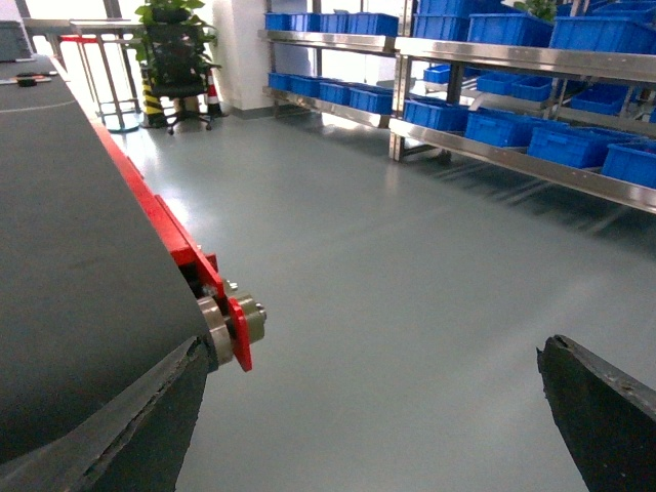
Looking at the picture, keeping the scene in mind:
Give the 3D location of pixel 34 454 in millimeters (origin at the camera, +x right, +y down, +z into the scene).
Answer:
(-280, 186, 382)

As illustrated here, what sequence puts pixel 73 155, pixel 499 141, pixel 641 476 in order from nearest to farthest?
1. pixel 641 476
2. pixel 73 155
3. pixel 499 141

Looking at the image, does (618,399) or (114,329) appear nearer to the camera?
(618,399)

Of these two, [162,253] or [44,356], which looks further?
[162,253]

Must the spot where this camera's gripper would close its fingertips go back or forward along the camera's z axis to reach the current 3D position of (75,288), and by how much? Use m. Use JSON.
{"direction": "forward", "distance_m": 0.388}

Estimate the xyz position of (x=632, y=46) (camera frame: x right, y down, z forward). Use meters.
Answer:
(1.457, -1.023, 1.995)

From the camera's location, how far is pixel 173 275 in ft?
1.688

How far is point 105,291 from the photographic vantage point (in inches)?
19.05

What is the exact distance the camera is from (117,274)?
51.6 centimetres

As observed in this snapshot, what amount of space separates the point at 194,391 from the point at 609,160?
247.7 centimetres

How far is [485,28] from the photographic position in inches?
94.93

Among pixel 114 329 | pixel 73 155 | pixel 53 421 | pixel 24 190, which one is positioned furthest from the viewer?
pixel 73 155

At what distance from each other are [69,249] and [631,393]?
2.138 ft

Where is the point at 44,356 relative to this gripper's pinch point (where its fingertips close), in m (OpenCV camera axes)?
(-0.289, 0.075, 0.294)

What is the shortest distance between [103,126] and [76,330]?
2.999 ft

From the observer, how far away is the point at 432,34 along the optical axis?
2.712 m

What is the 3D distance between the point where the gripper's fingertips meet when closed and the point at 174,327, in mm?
394

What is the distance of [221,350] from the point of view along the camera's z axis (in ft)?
1.526

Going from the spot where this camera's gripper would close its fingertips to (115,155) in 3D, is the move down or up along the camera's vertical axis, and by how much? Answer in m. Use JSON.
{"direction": "up", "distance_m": 0.252}

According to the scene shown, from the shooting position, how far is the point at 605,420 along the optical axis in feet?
0.261

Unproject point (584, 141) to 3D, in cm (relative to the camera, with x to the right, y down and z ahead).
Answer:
(132.1, -60.1, 215.4)

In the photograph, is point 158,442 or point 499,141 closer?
point 158,442

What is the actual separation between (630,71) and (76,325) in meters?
2.317

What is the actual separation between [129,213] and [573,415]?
70.6 centimetres

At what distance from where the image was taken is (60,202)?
0.713m

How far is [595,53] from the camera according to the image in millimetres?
1928

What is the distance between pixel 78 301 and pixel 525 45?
101.57 inches
